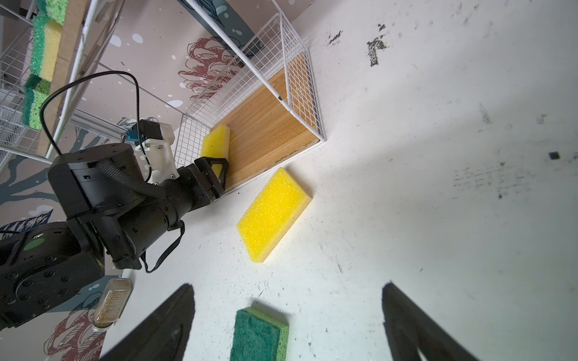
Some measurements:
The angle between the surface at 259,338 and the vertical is 88 deg.
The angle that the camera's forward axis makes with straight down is 44 deg.
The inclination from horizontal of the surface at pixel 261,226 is 2 deg.
